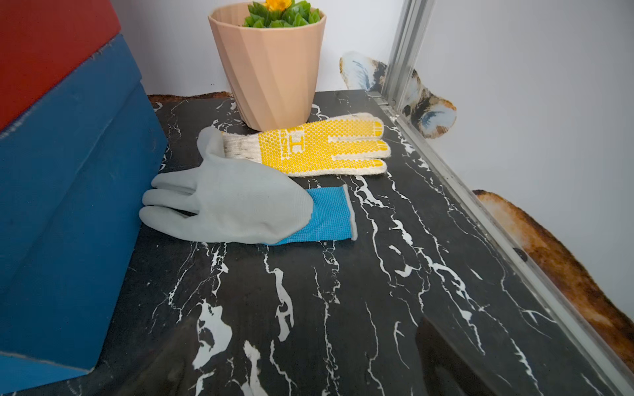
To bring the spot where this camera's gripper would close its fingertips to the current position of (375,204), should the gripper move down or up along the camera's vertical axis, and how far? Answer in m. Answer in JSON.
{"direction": "up", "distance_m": 0.046}

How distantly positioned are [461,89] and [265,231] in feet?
1.108

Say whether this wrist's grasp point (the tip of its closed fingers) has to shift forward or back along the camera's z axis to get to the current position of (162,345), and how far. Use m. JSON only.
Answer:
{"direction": "back", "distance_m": 0.022}

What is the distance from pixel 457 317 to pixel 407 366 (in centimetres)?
5.7

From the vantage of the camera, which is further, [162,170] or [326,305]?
[162,170]

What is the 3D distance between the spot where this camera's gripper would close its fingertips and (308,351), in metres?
0.077

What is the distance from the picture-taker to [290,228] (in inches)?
8.04

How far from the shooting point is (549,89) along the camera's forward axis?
229 millimetres

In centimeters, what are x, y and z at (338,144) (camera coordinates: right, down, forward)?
(3.9, -6.8, 29.0)

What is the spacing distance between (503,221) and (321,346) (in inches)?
10.93

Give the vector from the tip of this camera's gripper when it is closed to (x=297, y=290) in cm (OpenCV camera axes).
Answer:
(-1.0, 1.8, 8.6)

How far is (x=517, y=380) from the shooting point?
14.9 cm

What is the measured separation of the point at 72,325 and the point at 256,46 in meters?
0.257

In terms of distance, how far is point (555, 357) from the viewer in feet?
0.518

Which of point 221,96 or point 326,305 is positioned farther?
point 221,96

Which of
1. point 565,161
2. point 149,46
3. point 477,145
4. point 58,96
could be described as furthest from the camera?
point 149,46

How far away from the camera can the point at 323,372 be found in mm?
148

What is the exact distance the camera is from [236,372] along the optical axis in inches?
5.78

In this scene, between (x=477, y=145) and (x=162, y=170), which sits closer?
(x=162, y=170)

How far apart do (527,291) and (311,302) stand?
0.184 metres

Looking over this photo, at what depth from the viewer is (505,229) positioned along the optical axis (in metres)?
0.279

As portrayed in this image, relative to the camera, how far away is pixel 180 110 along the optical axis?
361 millimetres

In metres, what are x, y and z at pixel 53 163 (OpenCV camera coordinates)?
(-0.153, -0.021, 0.132)

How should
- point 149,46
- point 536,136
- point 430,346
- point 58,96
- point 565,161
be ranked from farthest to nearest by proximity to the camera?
1. point 149,46
2. point 536,136
3. point 565,161
4. point 58,96
5. point 430,346

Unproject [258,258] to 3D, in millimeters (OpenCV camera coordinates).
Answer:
(-45, 49, 198)

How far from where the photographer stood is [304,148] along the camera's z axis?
27.9 centimetres

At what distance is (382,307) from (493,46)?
1.074 feet
